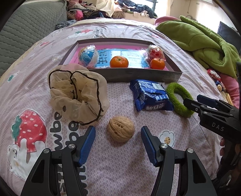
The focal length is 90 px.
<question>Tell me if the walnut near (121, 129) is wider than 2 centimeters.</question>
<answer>Yes.</answer>
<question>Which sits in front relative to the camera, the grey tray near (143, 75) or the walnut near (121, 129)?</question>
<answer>The walnut.</answer>
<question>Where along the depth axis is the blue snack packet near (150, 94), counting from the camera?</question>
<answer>About 13.5 centimeters.</answer>
